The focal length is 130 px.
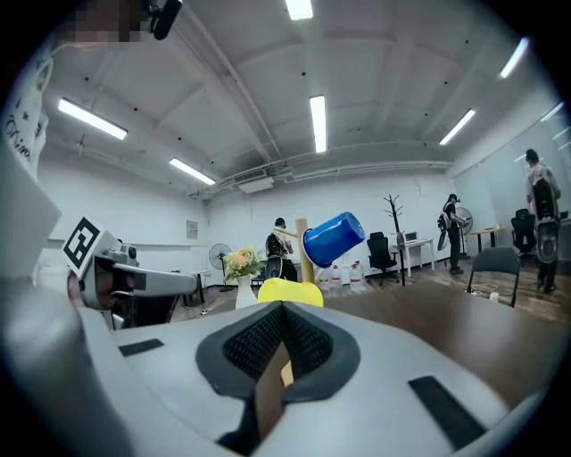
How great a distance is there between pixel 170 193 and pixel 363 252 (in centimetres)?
513.6

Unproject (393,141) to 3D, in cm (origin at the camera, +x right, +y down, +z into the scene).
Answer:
(233.0, -198.4, 207.3)

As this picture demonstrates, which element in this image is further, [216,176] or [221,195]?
[221,195]

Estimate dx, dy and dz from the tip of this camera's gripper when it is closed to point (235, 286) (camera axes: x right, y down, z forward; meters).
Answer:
(-1.467, 1.511, 3.621)

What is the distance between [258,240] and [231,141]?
2.516m

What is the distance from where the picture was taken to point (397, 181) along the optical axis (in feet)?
9.203

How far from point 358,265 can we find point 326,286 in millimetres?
801

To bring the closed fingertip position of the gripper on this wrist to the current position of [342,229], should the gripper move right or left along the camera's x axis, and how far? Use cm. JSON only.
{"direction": "right", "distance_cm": 8.4}

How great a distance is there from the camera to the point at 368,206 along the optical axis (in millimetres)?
2984

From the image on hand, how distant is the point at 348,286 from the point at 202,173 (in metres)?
3.906

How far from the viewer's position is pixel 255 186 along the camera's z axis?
11.185 feet

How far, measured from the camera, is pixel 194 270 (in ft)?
11.338

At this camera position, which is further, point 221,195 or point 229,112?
point 221,195

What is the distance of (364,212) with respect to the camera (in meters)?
3.002

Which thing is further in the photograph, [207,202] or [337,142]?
[207,202]

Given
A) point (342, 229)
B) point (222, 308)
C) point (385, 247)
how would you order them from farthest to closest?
1. point (385, 247)
2. point (222, 308)
3. point (342, 229)

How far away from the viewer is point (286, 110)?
6.531 ft

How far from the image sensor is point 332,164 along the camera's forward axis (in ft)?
10.461

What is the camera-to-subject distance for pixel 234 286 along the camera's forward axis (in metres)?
3.770

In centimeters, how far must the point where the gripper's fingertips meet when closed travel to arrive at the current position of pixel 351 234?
12.5

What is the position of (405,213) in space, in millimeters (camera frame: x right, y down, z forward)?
(3004, -511, 2682)

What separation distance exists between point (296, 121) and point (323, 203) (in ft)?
6.451

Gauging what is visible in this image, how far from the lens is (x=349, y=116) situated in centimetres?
220.0

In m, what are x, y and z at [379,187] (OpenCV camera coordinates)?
(2.425, -1.188, 2.940)

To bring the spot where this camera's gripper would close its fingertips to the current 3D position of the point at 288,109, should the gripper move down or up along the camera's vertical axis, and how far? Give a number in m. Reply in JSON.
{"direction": "up", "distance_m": 2.374}

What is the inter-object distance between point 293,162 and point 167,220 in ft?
11.604

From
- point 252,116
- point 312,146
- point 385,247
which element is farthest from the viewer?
point 312,146
